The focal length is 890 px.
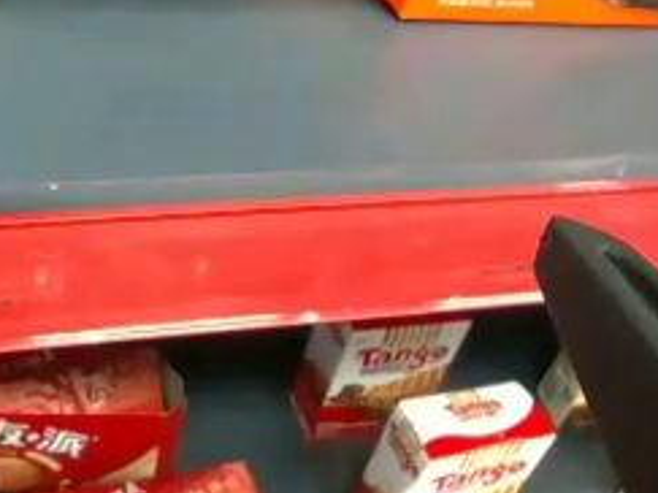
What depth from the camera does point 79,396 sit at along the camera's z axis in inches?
21.25

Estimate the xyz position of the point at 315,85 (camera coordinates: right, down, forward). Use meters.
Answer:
(-0.006, -0.056, 0.314)

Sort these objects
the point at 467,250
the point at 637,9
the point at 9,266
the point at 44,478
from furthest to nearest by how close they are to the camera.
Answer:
the point at 44,478, the point at 637,9, the point at 467,250, the point at 9,266

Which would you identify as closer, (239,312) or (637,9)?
(239,312)

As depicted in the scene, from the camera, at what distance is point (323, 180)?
273 millimetres

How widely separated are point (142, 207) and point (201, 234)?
0.019m

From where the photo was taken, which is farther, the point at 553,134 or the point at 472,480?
the point at 472,480

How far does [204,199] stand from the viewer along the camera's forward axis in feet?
0.848

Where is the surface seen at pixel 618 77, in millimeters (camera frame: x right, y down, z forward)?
(105, -63, 361)

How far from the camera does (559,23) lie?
15.16 inches

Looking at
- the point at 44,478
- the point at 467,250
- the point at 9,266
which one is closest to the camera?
the point at 9,266

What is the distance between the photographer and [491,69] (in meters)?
0.346

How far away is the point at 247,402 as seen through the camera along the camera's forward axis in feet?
2.255

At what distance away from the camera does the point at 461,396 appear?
1.927ft

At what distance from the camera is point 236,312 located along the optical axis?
27.3 centimetres

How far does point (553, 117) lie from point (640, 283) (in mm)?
218

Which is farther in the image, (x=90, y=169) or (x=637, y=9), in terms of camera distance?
(x=637, y=9)

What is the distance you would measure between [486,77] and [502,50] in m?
0.026

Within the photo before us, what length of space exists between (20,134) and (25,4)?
8.6 cm

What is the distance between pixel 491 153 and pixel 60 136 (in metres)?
0.137

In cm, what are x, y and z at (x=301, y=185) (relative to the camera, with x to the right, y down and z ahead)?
(-0.9, -1.8, 27.0)

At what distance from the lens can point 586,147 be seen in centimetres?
31.5

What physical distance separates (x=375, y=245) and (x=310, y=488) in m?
0.407
